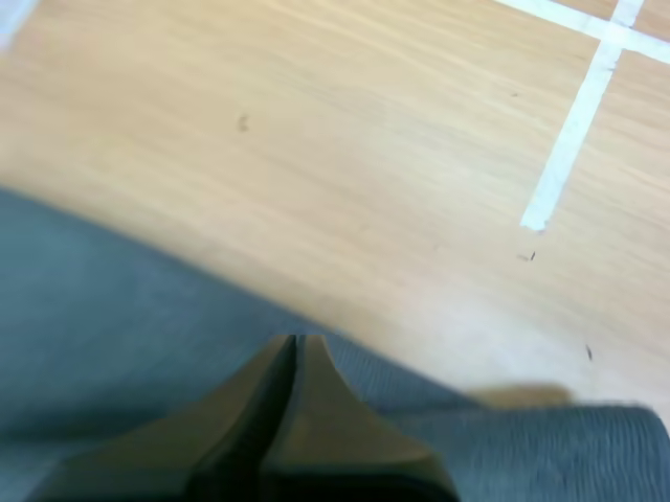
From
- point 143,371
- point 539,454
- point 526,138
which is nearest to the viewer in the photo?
point 539,454

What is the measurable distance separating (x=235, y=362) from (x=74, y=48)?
0.640 feet

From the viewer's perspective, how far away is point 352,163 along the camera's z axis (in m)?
0.205

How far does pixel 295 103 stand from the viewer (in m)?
0.212

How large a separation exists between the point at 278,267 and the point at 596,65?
194mm

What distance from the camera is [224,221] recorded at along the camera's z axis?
0.661ft

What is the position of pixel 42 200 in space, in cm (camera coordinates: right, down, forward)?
(-15.2, -2.5, 20.5)

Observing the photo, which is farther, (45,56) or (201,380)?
(45,56)

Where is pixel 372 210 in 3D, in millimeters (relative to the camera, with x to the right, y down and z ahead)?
(15, -19, 199)

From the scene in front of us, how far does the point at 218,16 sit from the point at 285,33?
40mm

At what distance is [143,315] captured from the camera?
0.183 meters

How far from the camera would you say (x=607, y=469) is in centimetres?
15.4

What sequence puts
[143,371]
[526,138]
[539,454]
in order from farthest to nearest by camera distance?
[526,138]
[143,371]
[539,454]

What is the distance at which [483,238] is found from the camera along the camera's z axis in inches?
7.67

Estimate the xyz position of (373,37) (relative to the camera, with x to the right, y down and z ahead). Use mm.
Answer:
(17, -114, 218)

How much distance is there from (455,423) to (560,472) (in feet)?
0.137

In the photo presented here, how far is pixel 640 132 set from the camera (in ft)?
0.661

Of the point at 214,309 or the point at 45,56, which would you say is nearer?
the point at 214,309

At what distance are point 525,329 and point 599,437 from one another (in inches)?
1.94

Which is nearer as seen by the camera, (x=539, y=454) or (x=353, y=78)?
(x=539, y=454)

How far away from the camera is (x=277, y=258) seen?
0.197 m

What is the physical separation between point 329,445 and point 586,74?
0.230 meters

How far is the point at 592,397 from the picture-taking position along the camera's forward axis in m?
0.179
